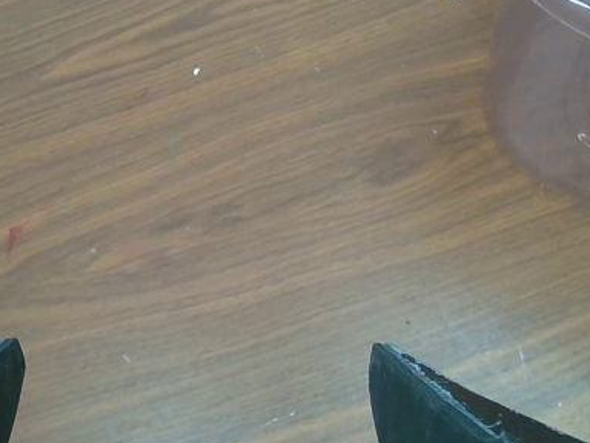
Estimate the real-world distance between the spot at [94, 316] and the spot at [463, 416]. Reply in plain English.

Estimated: 0.307 meters.

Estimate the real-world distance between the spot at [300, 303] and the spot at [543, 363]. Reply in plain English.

Estimated: 0.134 meters.

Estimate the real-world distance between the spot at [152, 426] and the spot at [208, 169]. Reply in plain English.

Estimated: 0.170 meters.

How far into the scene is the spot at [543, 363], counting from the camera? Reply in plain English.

About 0.331 meters from the camera.

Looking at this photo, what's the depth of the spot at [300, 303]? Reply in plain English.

0.356 meters, roughly.

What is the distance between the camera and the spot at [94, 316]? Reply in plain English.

0.362 meters, roughly.

